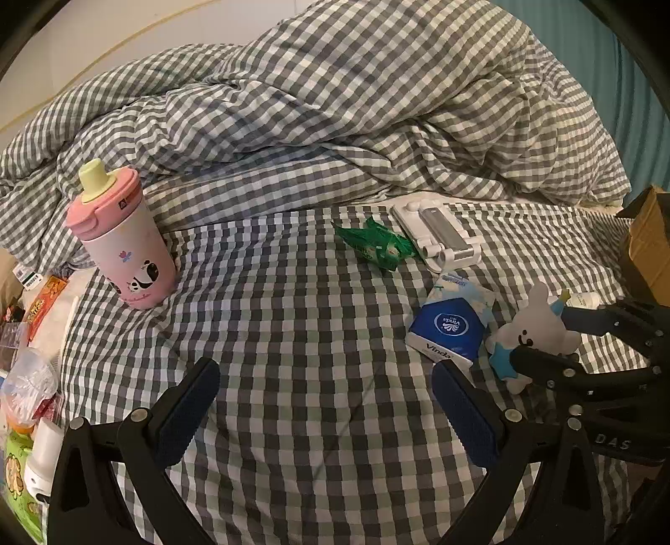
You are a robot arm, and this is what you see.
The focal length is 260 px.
[request] Relative to the camera, is pixel x=131, y=224 farther off than pixel x=475, y=275?
[reply] no
[request] pixel x=443, y=342 vs the pink panda cup near x=126, y=247, which is further away
[reply] the pink panda cup near x=126, y=247
[request] The pink panda cup near x=126, y=247 is how far from pixel x=131, y=224 (centimetres)?
[reply] 2.2 cm
[request] Check if pixel x=365, y=132 is closer to camera than pixel x=201, y=471.
[reply] no
[request] Which has the lower depth value, pixel x=364, y=122 or pixel x=315, y=64?
[reply] pixel x=315, y=64
[request] How much distance lies between pixel x=443, y=342 and pixel x=364, y=122, point to point (centimetres)?
[reply] 23.2 cm
